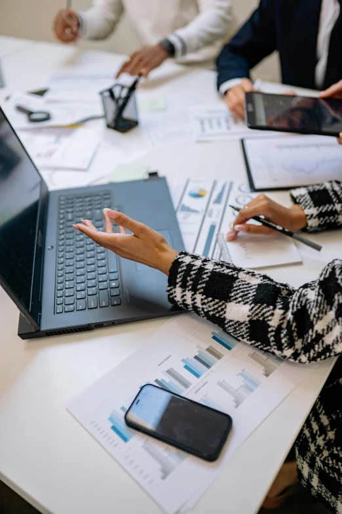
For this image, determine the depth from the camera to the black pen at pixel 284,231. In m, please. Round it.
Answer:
Roughly 0.92 m.
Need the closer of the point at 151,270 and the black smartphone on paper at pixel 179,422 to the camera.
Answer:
The black smartphone on paper at pixel 179,422 is nearer the lens.
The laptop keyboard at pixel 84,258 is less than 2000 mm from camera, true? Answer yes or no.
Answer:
Yes
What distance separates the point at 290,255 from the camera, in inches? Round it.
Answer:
Approximately 36 in.
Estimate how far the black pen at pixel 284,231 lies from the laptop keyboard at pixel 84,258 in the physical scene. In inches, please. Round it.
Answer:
Somewhere around 14 in.
